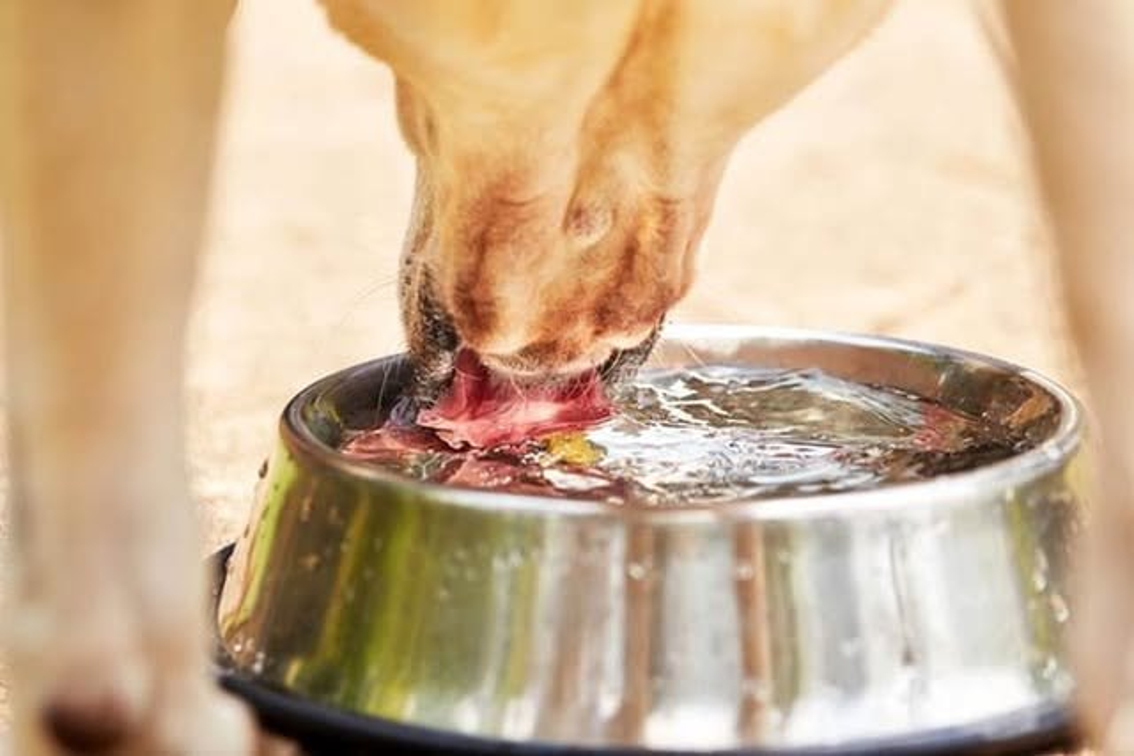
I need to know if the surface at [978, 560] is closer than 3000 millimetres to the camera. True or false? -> true
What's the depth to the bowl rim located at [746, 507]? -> 1008 millimetres
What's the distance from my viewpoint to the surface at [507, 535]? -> 1009 millimetres
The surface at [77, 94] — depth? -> 876 millimetres
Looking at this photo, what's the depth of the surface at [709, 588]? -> 998 millimetres
